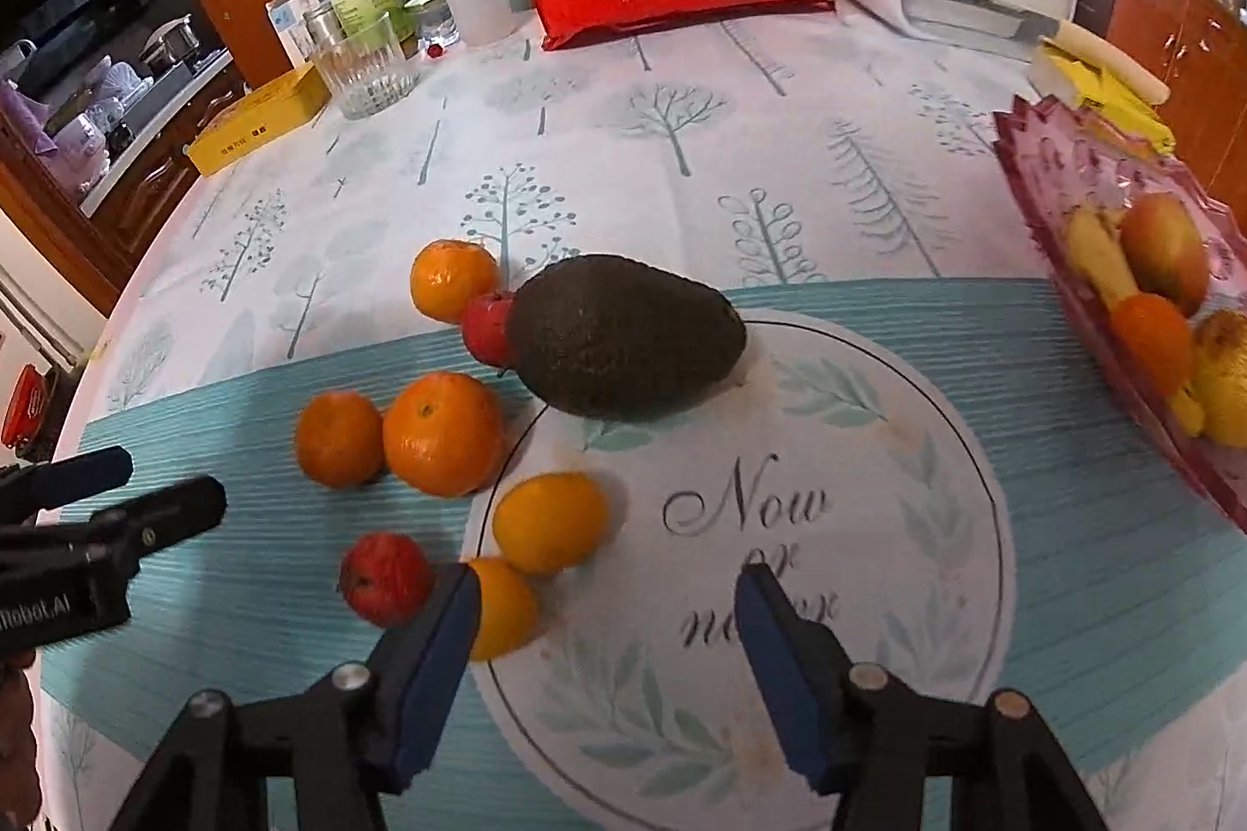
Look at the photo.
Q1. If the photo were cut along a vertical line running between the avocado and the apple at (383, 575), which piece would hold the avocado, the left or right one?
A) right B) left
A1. A) right

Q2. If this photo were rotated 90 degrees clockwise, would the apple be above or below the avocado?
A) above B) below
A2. A) above

